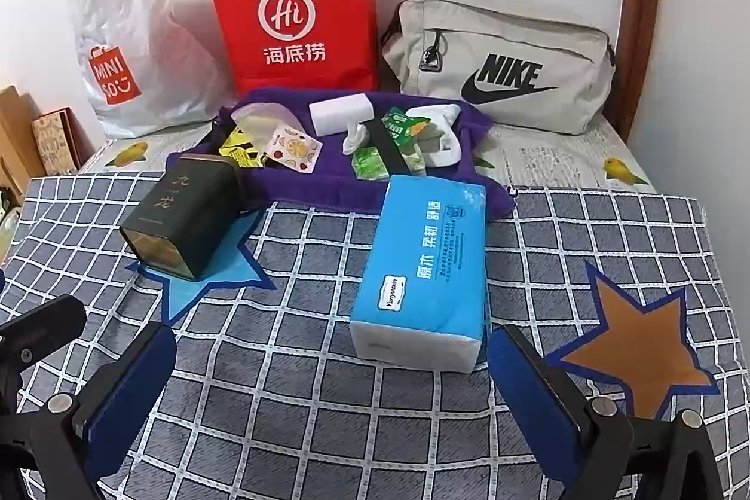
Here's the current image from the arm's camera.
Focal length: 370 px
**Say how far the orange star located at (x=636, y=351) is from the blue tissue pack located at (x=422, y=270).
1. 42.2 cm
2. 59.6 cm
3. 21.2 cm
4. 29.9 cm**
3. 21.2 cm

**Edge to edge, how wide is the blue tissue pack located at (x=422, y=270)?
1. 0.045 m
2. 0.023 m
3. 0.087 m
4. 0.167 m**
3. 0.087 m

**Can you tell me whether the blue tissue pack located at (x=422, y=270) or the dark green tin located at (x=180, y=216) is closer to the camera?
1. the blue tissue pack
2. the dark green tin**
1. the blue tissue pack

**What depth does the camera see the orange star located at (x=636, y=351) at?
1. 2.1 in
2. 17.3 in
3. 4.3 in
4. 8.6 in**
4. 8.6 in

